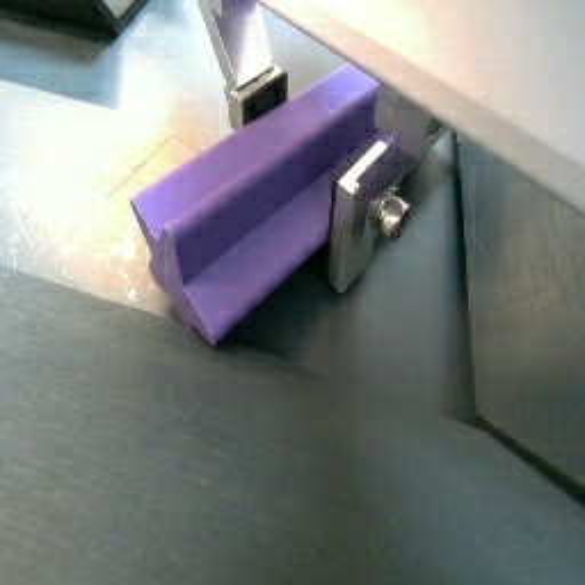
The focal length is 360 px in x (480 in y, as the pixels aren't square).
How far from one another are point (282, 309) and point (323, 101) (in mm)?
66

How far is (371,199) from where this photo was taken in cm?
11.9

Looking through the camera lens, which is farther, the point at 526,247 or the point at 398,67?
the point at 526,247

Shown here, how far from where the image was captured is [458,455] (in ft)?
0.288

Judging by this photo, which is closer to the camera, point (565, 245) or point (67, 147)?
point (565, 245)

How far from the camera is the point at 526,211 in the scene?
0.130m

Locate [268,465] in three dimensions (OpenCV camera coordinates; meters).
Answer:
(-0.003, 0.024, 0.065)

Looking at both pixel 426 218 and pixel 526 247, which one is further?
pixel 426 218

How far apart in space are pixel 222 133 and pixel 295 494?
15.3cm

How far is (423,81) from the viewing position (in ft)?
0.232

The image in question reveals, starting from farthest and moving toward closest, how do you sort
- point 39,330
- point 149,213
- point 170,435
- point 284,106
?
point 284,106
point 149,213
point 39,330
point 170,435

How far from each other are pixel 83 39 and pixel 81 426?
22.2 cm

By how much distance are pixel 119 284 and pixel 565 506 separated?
0.145 m

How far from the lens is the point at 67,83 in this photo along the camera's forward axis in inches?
7.64

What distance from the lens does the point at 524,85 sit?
6.1 cm

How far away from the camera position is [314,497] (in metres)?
0.061

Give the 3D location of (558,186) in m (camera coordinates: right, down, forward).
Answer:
(0.047, -0.014, 0.061)

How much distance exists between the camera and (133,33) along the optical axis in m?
0.222

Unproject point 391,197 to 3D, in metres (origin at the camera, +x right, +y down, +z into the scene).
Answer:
(0.035, -0.024, 0.119)

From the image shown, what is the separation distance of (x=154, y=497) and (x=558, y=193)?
0.249 ft

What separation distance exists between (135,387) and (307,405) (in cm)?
4.0

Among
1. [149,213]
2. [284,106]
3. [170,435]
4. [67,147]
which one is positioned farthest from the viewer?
[67,147]

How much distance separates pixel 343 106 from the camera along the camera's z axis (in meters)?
0.142
